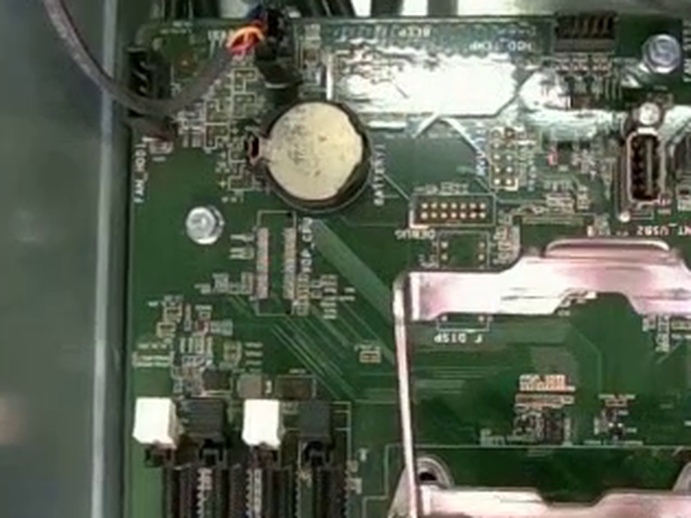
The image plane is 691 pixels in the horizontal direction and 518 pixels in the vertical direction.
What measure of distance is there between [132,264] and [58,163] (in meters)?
0.028

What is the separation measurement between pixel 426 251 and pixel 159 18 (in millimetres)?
81

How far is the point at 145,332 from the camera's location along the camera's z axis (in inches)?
7.34

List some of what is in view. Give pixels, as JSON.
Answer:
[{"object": "cpu cover", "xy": [595, 288]}]

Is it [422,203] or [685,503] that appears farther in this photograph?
[422,203]

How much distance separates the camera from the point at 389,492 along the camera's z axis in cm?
17.3

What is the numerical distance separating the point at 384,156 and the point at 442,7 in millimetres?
42

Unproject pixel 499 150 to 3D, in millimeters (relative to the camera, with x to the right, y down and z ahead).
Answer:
(32, -22, 180)

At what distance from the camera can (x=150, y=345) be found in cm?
18.6

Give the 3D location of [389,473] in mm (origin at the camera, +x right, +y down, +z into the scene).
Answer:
(9, 43, 174)

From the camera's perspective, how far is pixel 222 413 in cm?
16.4

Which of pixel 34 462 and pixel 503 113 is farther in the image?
pixel 503 113

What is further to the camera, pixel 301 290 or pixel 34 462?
pixel 301 290

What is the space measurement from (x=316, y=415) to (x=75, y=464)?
48 millimetres

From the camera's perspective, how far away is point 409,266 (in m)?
0.180

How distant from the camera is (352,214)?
0.183 metres

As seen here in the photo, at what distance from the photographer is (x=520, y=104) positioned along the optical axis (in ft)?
0.591

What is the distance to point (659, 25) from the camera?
178 mm
